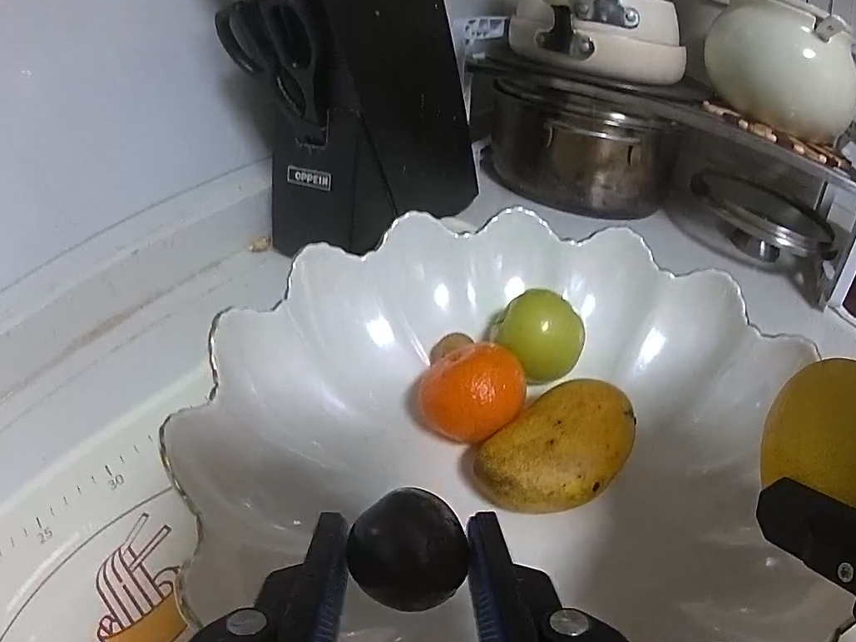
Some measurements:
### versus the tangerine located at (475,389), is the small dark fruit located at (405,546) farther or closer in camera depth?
closer

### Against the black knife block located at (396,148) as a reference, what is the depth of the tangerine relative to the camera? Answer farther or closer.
closer

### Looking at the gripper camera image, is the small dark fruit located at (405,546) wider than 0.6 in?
yes

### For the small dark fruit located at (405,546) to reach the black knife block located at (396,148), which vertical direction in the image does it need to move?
up

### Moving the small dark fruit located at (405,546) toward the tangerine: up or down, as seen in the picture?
up

